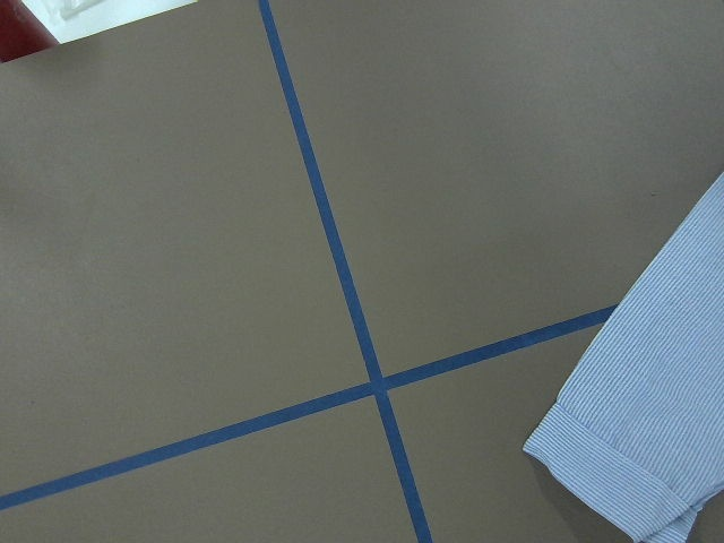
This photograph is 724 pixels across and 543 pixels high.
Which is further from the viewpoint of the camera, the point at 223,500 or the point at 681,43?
the point at 681,43

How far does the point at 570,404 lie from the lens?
38.7cm

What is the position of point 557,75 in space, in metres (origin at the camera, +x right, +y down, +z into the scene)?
(0.170, -0.175, 0.460)

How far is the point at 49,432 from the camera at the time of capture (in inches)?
16.13

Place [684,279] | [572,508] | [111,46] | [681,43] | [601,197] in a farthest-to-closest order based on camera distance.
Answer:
[111,46]
[681,43]
[601,197]
[684,279]
[572,508]

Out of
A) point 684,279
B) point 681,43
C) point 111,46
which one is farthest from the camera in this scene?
point 111,46

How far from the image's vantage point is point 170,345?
422 mm

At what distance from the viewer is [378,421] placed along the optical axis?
394 millimetres

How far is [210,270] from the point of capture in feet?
1.429

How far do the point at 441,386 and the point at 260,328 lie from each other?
0.149 m

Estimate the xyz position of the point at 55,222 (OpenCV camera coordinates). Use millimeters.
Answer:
(-267, -46, 458)

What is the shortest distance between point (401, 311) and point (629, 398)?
17.7cm

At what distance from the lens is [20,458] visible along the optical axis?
0.406 m

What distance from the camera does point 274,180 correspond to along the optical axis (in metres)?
0.453

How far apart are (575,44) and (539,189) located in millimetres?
145

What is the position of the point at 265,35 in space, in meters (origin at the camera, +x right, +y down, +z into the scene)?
(-0.091, -0.225, 0.494)

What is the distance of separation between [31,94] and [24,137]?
0.046 metres

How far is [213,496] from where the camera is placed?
389 millimetres

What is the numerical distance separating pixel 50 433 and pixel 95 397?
43mm

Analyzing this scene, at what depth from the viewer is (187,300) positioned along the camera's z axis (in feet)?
1.413

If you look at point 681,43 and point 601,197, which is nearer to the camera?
point 601,197

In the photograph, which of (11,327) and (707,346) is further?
(11,327)

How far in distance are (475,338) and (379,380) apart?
81 mm
